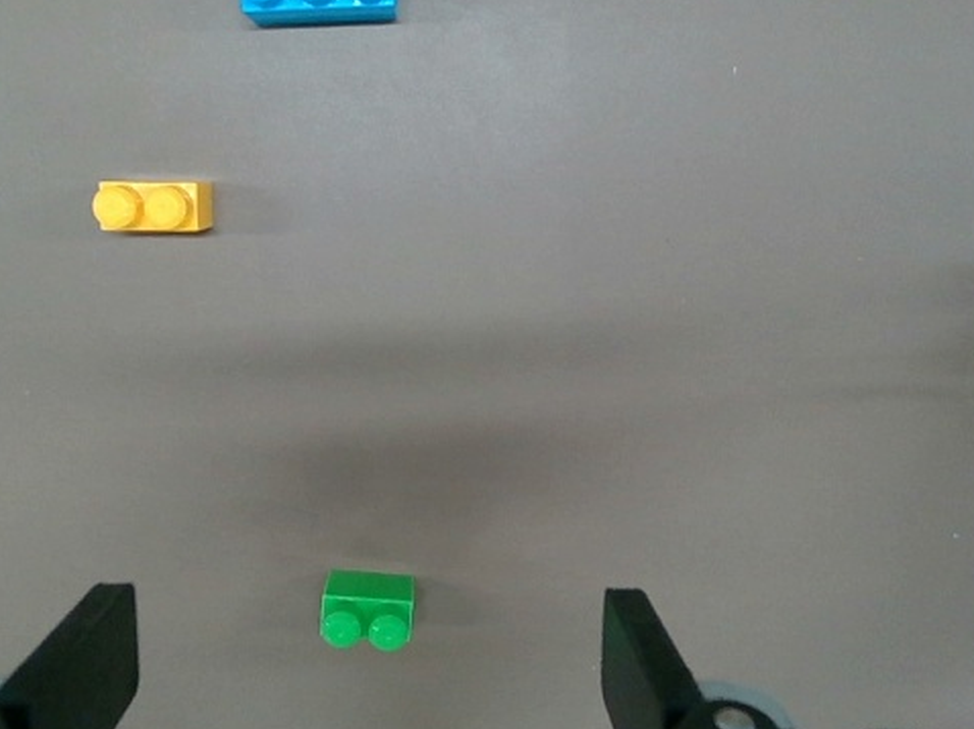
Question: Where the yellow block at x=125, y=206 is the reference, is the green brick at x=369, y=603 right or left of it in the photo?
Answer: right

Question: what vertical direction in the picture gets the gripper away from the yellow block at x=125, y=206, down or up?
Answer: down

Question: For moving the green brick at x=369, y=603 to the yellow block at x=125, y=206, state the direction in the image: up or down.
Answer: up

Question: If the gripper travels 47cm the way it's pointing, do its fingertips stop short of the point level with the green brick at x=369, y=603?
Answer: no

